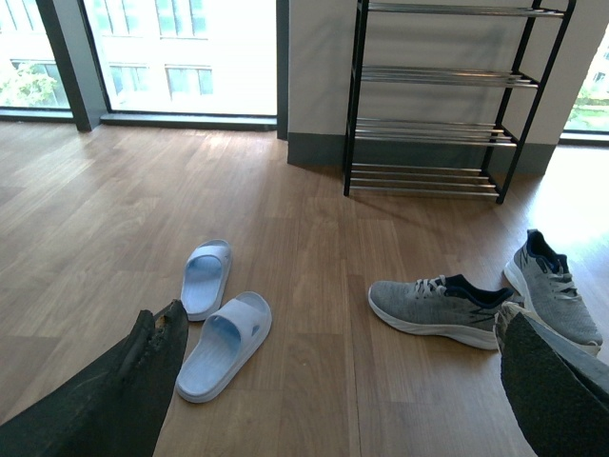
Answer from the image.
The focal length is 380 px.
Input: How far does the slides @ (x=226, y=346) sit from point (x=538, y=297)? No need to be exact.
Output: Roughly 590 mm
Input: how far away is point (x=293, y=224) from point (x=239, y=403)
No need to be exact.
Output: Roughly 525 mm
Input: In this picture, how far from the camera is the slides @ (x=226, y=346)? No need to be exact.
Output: Roughly 662 mm
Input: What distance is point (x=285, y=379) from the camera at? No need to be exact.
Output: Roughly 635 mm
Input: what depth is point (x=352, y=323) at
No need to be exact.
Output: Roughly 732 mm
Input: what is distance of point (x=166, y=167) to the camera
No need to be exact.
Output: Roughly 1375 mm
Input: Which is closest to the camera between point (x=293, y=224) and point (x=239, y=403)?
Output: Point (x=239, y=403)
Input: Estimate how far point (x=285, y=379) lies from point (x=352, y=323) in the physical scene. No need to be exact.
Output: Roughly 173 mm
